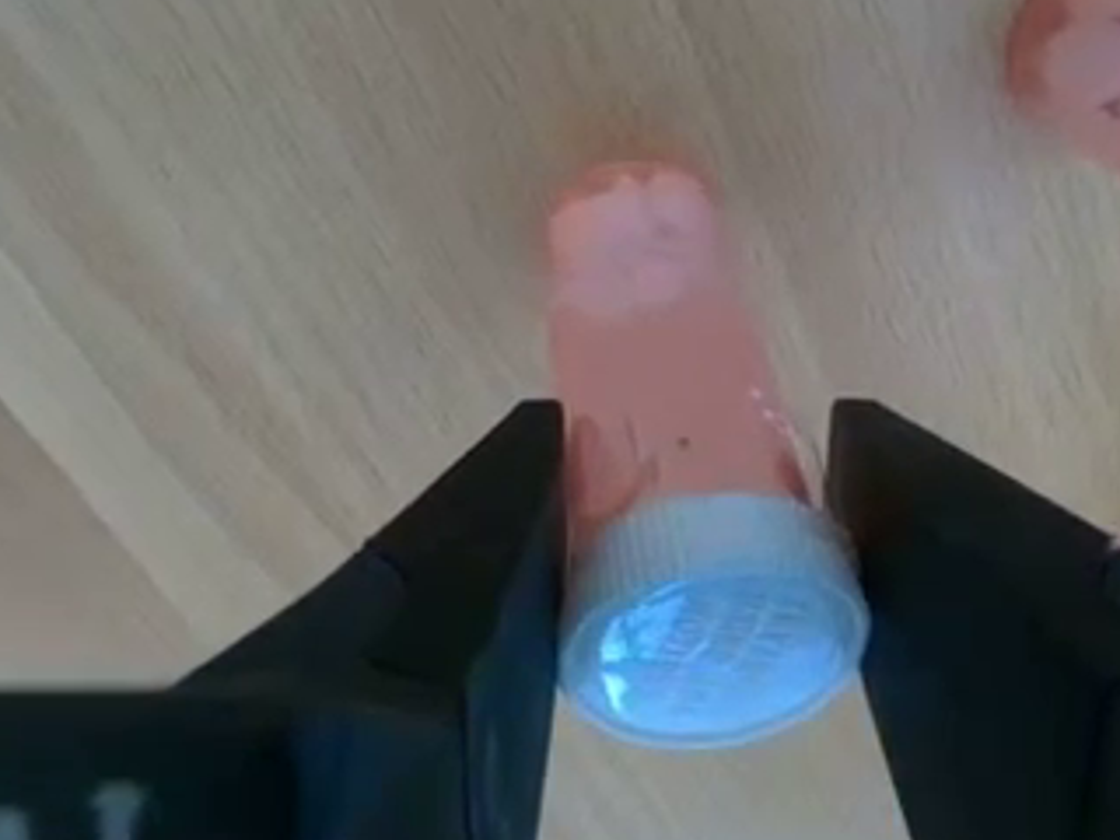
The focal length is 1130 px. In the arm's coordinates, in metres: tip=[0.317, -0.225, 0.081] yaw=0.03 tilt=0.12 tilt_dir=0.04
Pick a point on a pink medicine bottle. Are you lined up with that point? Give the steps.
Pink medicine bottle: at (666, 362)
Where the gripper would land: (683, 473)
Gap right in the picture: about -0.001 m
Gap up in the picture: about 0.010 m
Picture right, in the arm's axes = (cos(yaw), sin(yaw)) = (cos(0.03), sin(0.03)) = (1.000, 0.030)
Picture up, in the arm's axes = (-sin(yaw), cos(yaw)) = (-0.030, 1.000)
Move = gap right * picture right + gap up * picture up = -0.001 * (1.000, 0.030) + 0.010 * (-0.030, 1.000) = (-0.001, 0.010) m
Target = tip + move = (0.317, -0.225) + (-0.001, 0.010) = (0.316, -0.215) m
Length of the move = sqrt((-0.001)^2 + 0.010^2) = 0.010 m
Lined up (within 0.02 m)? 0.010 < 0.02, so yes
